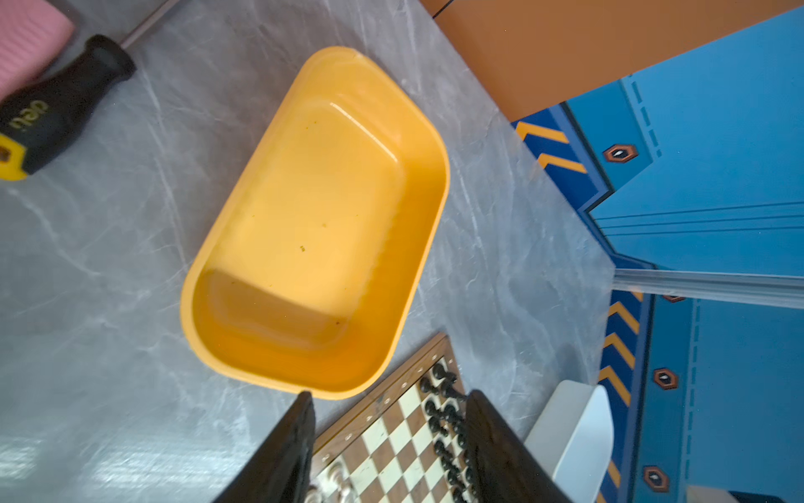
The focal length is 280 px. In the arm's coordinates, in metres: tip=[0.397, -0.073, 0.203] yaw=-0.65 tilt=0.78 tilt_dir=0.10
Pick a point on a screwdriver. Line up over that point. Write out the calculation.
Screwdriver: pixel (63, 98)
Spot straight below the gripper: (262, 316)
Gap right in the image ≈ -0.114 m
Gap up in the image ≈ 0.133 m
Image right, in the arm's axes = (cos(yaw), sin(yaw)) = (cos(-0.65), sin(-0.65)) = (0.796, -0.605)
Image up, in the arm's axes = (-sin(yaw), cos(yaw)) = (0.605, 0.796)
Move = gap right × image right + gap up × image up = -0.114 × (0.796, -0.605) + 0.133 × (0.605, 0.796) = (-0.010, 0.175) m
New position = tip + move = (0.397, -0.073) + (-0.010, 0.175) = (0.387, 0.102) m
Length of the move = √((-0.010)² + 0.175²) = 0.175 m
Lined up to begin with (within 0.02 m)? 0.175 ≥ 0.02, so no
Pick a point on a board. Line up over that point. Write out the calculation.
Board: pixel (378, 444)
Spot straight below the gripper: (262, 316)
Gap right in the image ≈ 0.113 m
Gap up in the image ≈ -0.137 m
Image right, in the arm's axes = (cos(yaw), sin(yaw)) = (cos(-0.65), sin(-0.65)) = (0.796, -0.605)
Image up, in the arm's axes = (-sin(yaw), cos(yaw)) = (0.605, 0.796)
Move = gap right × image right + gap up × image up = 0.113 × (0.796, -0.605) + (-0.137) × (0.605, 0.796) = (0.007, -0.177) m
New position = tip + move = (0.397, -0.073) + (0.007, -0.177) = (0.404, -0.250) m
Length of the move = √(0.007² + (-0.177)²) = 0.177 m
Lined up to begin with (within 0.02 m)? 0.177 ≥ 0.02, so no
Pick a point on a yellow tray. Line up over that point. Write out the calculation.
Yellow tray: pixel (305, 271)
Spot straight below the gripper: (262, 316)
Gap right in the image ≈ 0.038 m
Gap up in the image ≈ 0.035 m
Image right, in the arm's axes = (cos(yaw), sin(yaw)) = (cos(-0.65), sin(-0.65)) = (0.796, -0.605)
Image up, in the arm's axes = (-sin(yaw), cos(yaw)) = (0.605, 0.796)
Move = gap right × image right + gap up × image up = 0.038 × (0.796, -0.605) + 0.035 × (0.605, 0.796) = (0.051, 0.005) m
New position = tip + move = (0.397, -0.073) + (0.051, 0.005) = (0.448, -0.068) m
Length of the move = √(0.051² + 0.005²) = 0.051 m
Lined up to begin with (within 0.02 m)? 0.051 ≥ 0.02, so no
